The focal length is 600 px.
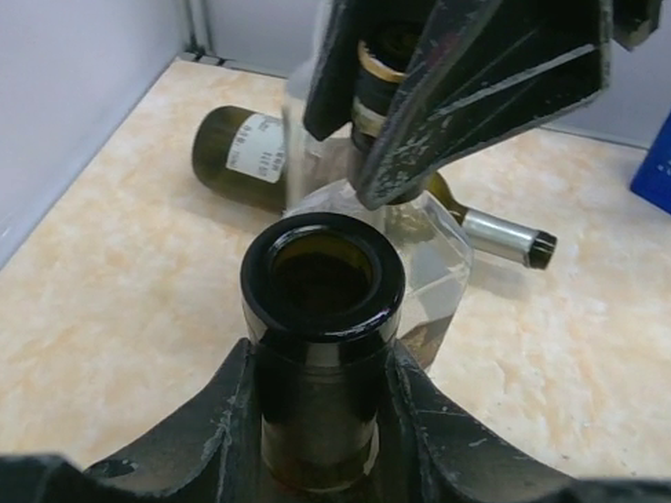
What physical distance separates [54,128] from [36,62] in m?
0.06

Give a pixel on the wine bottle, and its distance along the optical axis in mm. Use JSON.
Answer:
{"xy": [323, 347], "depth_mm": 99}

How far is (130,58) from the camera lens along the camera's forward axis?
621 mm

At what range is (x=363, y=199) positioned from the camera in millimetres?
191

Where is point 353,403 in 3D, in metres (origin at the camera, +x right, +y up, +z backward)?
(0.003, -0.029, -0.114)

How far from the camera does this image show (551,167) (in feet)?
1.87

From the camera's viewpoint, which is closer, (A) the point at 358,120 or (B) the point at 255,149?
(A) the point at 358,120

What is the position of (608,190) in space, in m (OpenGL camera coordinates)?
(0.250, 0.055, -0.551)

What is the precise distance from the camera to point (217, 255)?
48.8 centimetres

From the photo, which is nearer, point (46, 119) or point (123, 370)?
point (123, 370)

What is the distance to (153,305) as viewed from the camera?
0.45 m

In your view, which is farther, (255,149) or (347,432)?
(255,149)

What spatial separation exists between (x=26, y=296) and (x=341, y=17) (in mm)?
383

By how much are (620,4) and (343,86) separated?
0.08 meters

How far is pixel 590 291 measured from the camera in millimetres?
474

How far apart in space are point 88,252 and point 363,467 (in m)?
0.41

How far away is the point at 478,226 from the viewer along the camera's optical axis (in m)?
0.45

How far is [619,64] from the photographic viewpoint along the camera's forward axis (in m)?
0.60
